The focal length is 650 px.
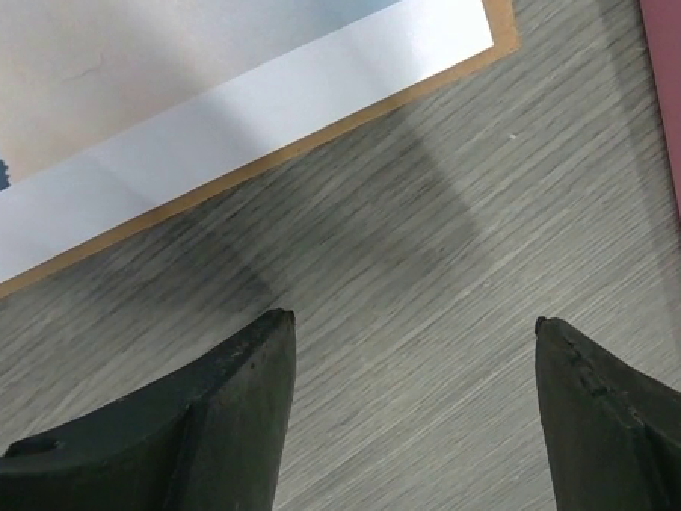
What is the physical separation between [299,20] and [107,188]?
4.6 centimetres

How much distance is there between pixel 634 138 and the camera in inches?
6.11

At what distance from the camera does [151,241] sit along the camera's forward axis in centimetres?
13.8

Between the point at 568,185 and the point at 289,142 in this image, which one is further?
the point at 568,185

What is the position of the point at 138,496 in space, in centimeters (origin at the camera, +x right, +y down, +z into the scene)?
(-2.1, 2.5, 7.1)

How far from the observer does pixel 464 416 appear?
201 mm

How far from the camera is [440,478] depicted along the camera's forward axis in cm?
21.7

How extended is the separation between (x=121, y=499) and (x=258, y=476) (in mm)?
54

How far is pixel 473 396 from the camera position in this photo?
196 mm

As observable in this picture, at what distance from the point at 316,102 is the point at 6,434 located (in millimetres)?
104

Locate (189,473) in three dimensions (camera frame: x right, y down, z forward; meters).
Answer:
(-0.019, 0.027, 0.085)

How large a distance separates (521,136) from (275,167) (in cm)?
5.6

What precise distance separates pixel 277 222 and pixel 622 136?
87 mm

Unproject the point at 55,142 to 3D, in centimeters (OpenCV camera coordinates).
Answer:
(-4.8, -1.9, 11.8)

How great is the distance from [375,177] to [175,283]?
0.05 meters

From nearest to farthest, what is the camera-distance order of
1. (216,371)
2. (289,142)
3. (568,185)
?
(216,371)
(289,142)
(568,185)

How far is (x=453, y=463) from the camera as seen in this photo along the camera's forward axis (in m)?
0.21

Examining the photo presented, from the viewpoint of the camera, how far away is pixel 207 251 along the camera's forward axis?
0.14 m

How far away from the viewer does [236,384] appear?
0.10 m

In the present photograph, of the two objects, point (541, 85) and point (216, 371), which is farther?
point (541, 85)

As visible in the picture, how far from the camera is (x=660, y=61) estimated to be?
5.43 inches

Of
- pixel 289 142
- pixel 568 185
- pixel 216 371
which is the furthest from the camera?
pixel 568 185

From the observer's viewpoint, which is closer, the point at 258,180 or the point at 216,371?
the point at 216,371
